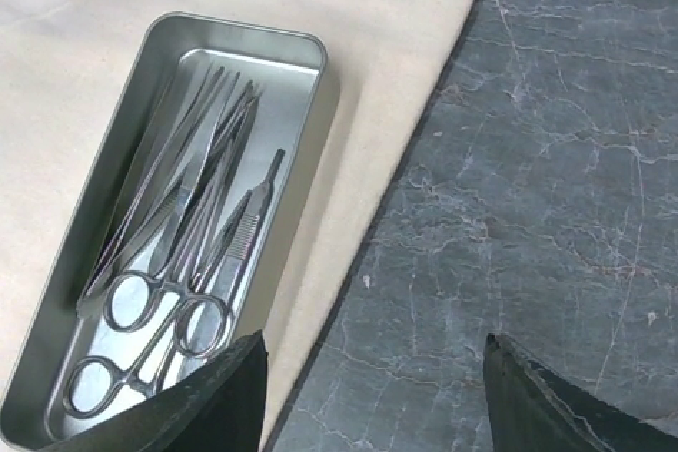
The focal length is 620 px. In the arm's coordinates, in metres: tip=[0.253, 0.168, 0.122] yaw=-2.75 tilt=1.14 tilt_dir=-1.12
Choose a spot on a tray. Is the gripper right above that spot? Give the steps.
Tray: at (279, 59)
Spot straight below the gripper: (414, 384)
Offset right in the image ≈ -0.062 m
Offset up in the image ≈ 0.154 m
Image right, in the arm's axes = (cos(yaw), sin(yaw)) = (cos(-2.75), sin(-2.75)) = (-0.924, -0.382)
Image up, in the arm's axes = (-sin(yaw), cos(yaw)) = (0.382, -0.924)
Move = offset right × image right + offset up × image up = -0.062 × (-0.924, -0.382) + 0.154 × (0.382, -0.924) = (0.116, -0.119) m
Target = tip + move = (0.253, 0.168) + (0.116, -0.119) = (0.369, 0.049) m
Length of the move = √(0.116² + (-0.119)²) = 0.166 m
Lined up (within 0.02 m)? 0.166 ≥ 0.02, so no
